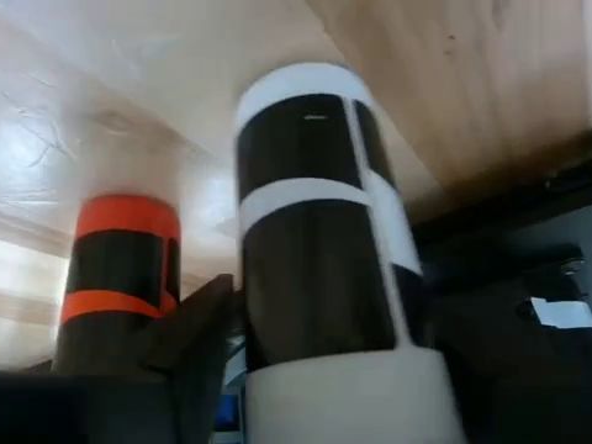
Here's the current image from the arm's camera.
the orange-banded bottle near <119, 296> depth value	11 centimetres
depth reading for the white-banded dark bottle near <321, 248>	7 centimetres
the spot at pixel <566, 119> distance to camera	12 centimetres
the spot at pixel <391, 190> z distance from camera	8 centimetres
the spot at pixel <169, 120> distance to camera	10 centimetres
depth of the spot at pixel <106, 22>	7 centimetres
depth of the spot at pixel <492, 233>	13 centimetres
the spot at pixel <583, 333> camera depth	14 centimetres
